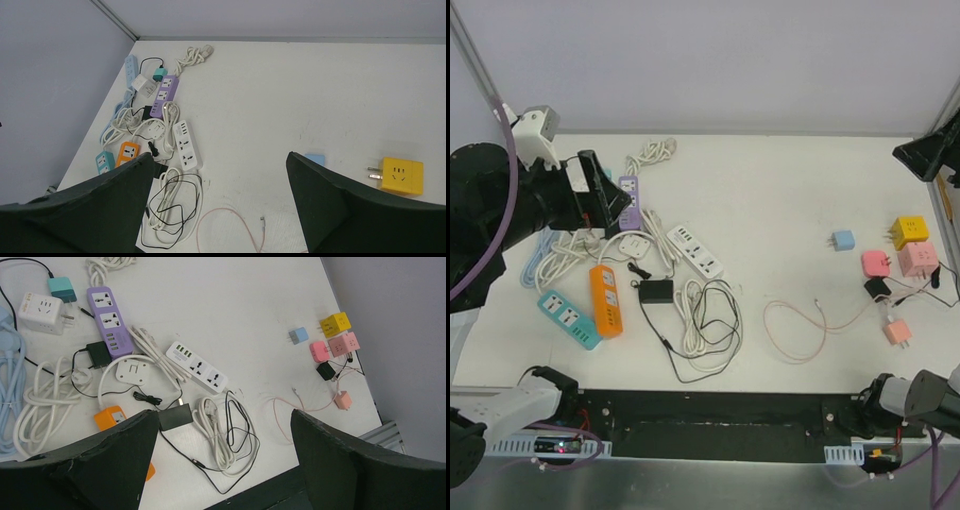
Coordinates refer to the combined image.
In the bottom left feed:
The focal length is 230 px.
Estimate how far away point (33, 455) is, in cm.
39.0
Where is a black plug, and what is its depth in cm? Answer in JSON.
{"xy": [98, 354], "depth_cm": 45.5}
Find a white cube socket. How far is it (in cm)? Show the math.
Pixel: (41, 310)
Opposite edges: (40, 331), (47, 295)
Size in the image = √((47 - 40)² + (331 - 295)²) = 37 px
Actual size ≈ 7.2 cm
Depth = focal length × actual size / size in the image = 230 × 7.2 / 37 = 44.8 cm
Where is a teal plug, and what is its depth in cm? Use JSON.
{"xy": [62, 288], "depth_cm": 46.5}
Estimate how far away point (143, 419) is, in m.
0.122
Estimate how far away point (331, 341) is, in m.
0.730
